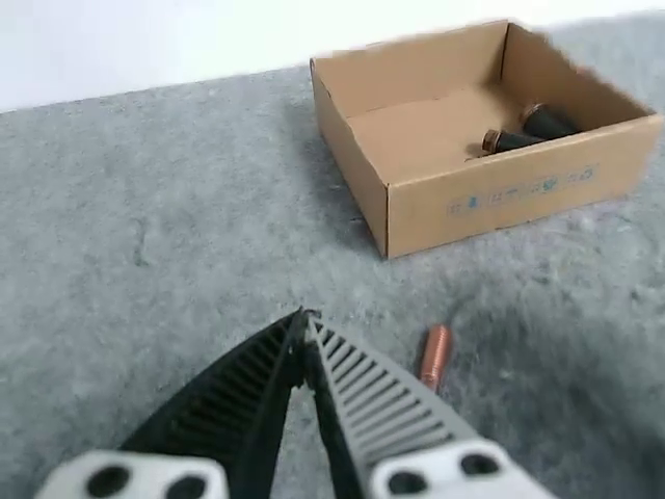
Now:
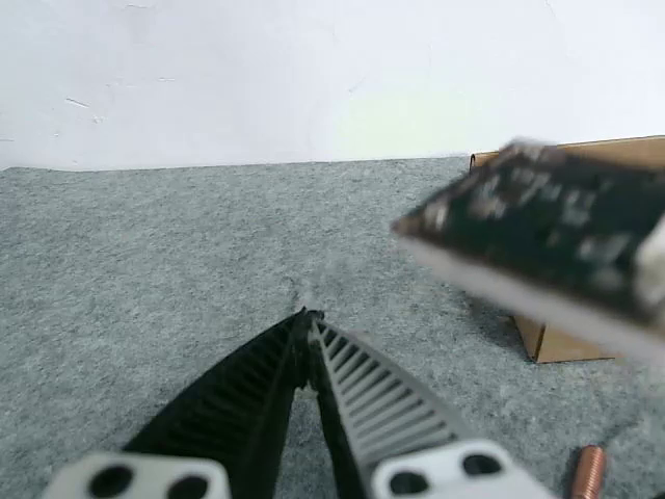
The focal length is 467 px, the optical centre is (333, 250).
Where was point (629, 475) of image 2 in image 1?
[470, 345]
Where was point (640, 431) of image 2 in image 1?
[479, 303]
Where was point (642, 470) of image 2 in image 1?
[482, 338]
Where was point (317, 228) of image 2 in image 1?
[163, 160]
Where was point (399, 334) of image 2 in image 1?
[255, 256]
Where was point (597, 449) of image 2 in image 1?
[443, 328]
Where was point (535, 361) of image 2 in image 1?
[387, 258]
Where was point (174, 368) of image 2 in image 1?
[12, 340]
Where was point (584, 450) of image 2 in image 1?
[431, 332]
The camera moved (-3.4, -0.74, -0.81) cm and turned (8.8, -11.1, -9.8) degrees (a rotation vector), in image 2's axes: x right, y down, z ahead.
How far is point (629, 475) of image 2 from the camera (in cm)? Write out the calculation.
In image 1: (470, 345)
Lens distortion: small
Corrected for the turn = (470, 345) rotated by (-8.8, 11.1, 9.8) degrees = (557, 467)
Parallax in x = 557 - 629 = -72 px
Pixels from centre = 557 - 333 = 224 px
Depth = (focal length * move right - pixels from centre * move ahead) / parallax = (467 * (-3.4) - 224 * (-0.81)) / (-72) = (-1587.8 - (-181.44)) / (-72) = -1406.36 / (-72) = 19.5 cm
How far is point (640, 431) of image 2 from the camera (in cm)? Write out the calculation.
In image 1: (479, 303)
Lens distortion: small
Corrected for the turn = (479, 303) rotated by (-8.8, 11.1, 9.8) degrees = (574, 421)
Parallax in x = 574 - 640 = -66 px
Pixels from centre = 574 - 333 = 241 px
Depth = (focal length * move right - pixels from centre * move ahead) / parallax = (467 * (-3.4) - 241 * (-0.81)) / (-66) = (-1587.8 - (-195.21)) / (-66) = -1392.59 / (-66) = 21.1 cm
